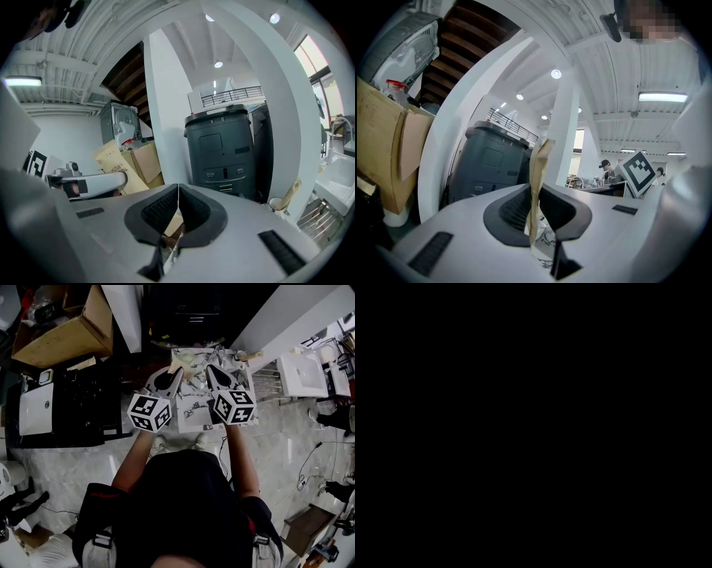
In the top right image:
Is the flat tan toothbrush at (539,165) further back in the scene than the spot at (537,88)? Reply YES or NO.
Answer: NO
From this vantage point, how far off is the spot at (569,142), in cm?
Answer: 74.3
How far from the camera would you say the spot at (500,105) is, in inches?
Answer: 215.2
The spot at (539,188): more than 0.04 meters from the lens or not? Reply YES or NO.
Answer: YES
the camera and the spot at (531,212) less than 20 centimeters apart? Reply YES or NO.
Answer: YES
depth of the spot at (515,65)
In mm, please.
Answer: 3432
